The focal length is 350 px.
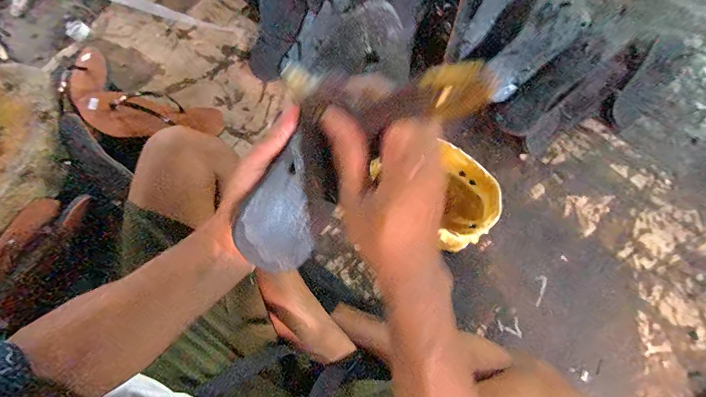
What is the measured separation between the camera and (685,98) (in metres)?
0.689

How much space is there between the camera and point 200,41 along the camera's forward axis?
73.8cm

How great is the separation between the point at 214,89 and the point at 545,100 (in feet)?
2.062

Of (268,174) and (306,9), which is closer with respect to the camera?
(268,174)

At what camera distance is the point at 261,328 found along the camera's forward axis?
44.9 cm

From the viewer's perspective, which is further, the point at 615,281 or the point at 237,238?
the point at 615,281

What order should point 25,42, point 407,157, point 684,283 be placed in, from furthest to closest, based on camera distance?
point 25,42, point 684,283, point 407,157

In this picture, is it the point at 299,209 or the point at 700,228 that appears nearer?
the point at 299,209

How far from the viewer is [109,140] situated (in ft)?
2.045

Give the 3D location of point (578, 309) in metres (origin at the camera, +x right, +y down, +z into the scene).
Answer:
(0.359, 0.177, 0.560)

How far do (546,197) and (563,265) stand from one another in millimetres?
120

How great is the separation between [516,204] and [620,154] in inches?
8.93

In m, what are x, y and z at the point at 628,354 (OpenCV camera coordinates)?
(0.420, 0.237, 0.537)

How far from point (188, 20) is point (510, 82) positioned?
671mm

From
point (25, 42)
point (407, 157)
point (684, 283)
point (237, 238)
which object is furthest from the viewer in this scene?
point (25, 42)

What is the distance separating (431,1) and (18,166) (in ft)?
2.507

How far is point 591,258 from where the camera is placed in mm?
588

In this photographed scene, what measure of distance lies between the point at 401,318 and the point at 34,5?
1.081m

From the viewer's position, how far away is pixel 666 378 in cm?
52.6

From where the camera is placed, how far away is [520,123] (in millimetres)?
614

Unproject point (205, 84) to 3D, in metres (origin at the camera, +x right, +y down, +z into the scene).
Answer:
(-0.302, -0.233, 0.719)

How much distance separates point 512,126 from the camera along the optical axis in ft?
2.028

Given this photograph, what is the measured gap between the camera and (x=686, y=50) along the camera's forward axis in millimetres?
717
